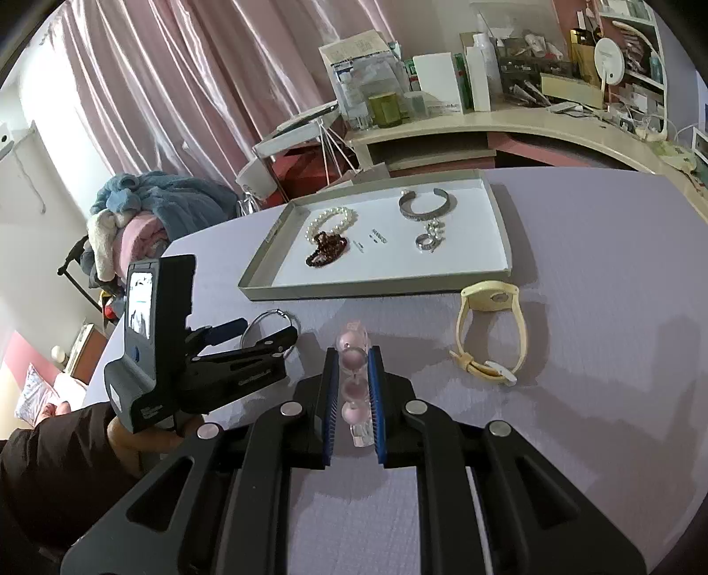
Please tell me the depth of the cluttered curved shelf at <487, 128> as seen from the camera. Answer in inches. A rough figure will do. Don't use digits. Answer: Twenty-one inches.
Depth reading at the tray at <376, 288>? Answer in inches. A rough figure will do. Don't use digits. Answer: Ten inches.
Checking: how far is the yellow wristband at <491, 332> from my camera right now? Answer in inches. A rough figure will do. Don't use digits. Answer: Eight inches.
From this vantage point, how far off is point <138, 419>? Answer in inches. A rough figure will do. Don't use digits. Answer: Four inches.
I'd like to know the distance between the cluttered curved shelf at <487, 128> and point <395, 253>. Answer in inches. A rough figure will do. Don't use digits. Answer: Twenty inches.
